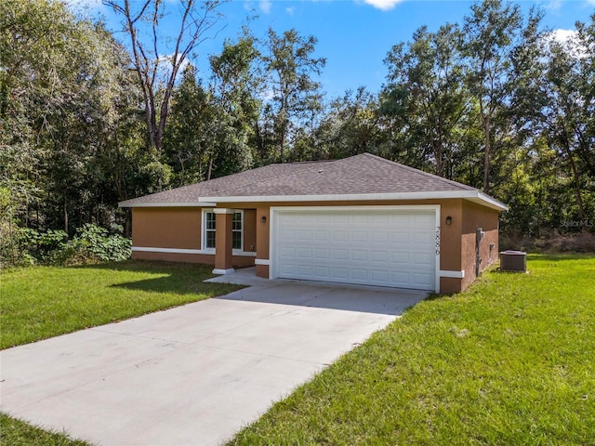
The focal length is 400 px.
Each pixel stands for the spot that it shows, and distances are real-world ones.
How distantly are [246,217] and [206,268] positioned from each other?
223cm

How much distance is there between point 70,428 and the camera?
10.8ft

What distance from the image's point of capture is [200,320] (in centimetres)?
678

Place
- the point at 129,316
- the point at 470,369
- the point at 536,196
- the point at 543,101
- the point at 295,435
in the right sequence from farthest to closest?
the point at 536,196
the point at 543,101
the point at 129,316
the point at 470,369
the point at 295,435

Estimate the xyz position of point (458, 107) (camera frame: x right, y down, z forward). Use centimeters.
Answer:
(1016, -729, 2500)

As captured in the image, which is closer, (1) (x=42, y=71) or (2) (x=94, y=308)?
(2) (x=94, y=308)

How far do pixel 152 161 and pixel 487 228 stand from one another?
50.6 feet

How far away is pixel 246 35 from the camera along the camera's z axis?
77.9 feet

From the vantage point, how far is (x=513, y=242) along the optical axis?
73.2 ft

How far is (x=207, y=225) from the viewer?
47.4 feet

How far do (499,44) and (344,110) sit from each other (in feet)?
34.6

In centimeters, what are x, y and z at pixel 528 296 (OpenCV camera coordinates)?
(483, 154, 829)

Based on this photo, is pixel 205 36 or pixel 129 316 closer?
pixel 129 316

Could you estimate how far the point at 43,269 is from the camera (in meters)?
12.7

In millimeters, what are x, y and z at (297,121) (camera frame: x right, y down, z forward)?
(34, -7364, 28703)

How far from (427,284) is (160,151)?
16.4m

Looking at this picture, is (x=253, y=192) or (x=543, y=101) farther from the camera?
(x=543, y=101)

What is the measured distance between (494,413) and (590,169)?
25.6 metres

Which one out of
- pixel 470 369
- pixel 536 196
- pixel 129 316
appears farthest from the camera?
pixel 536 196

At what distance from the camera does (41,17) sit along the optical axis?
34.4ft

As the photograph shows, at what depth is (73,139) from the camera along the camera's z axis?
60.7ft

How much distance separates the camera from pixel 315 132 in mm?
28172

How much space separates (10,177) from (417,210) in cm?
1360
